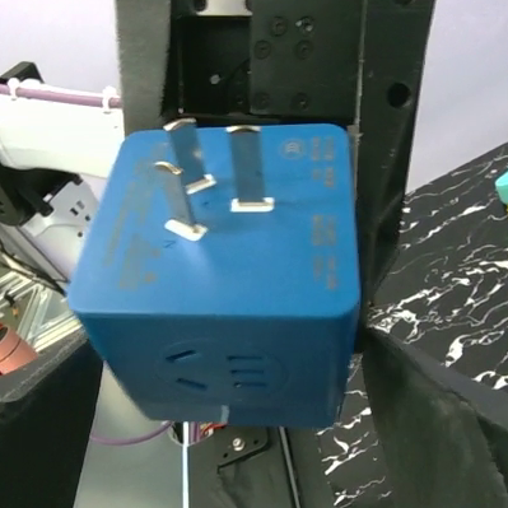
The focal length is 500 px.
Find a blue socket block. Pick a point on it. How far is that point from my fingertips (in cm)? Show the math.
Where the fingertips would meet: at (230, 339), depth ~ 14.9 cm
Blue socket block: at (227, 326), depth ~ 9.6 cm
Forward = object depth - fingertip depth = 9.6 - 14.9 = -5.3 cm
Right of the fingertips ~ 0.0 cm
Down from the fingertips ~ -0.9 cm
Straight-line distance = sqrt(forward**2 + right**2 + down**2) = sqrt((-5.3)**2 + 0.0**2 + (-0.9)**2) = 5.4 cm
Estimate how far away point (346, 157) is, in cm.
11.6
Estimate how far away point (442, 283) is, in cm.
61.1
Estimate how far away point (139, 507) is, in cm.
59.6
